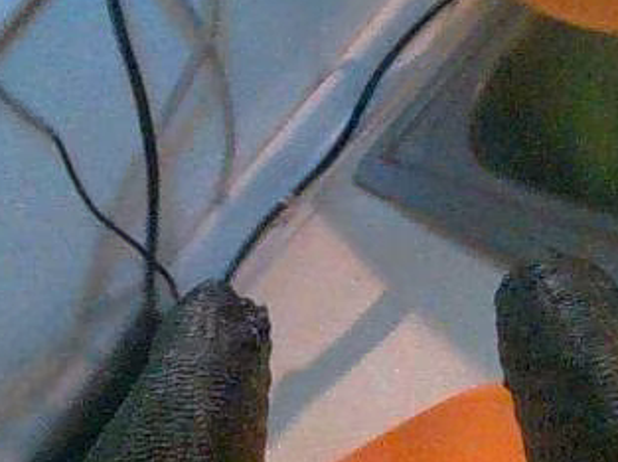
Say whether the point at (455,180) sits closer to the lens than the point at (415,131) does. Reply YES or NO.
YES.
I need to know which is nearer the camera, the point at (275,2) or the point at (520,281).
point at (520,281)
How much extra depth does the point at (247,172) have over the point at (435,129)? Give it in centimeters. Round it. Just the number.
9
What distance is the point at (111,267) from the camera at? Give it in centimeters. Round it. Just the number.
50
